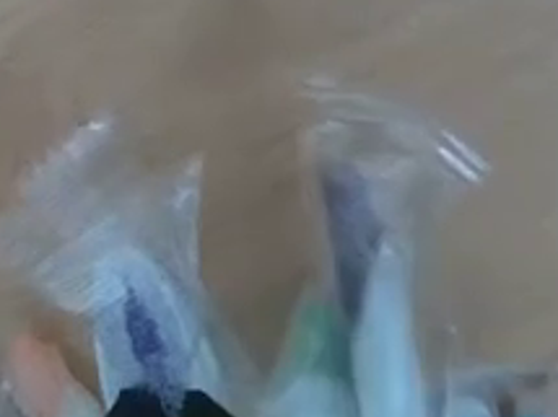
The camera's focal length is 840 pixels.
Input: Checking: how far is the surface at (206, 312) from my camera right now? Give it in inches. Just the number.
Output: 5.6
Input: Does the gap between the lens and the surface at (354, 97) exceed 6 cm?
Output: Yes.
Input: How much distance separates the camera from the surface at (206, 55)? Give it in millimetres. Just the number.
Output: 132
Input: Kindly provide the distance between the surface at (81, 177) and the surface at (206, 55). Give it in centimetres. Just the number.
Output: 2.8
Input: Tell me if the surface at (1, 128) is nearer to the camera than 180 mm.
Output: Yes.
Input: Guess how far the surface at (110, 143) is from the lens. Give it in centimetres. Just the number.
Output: 13.4
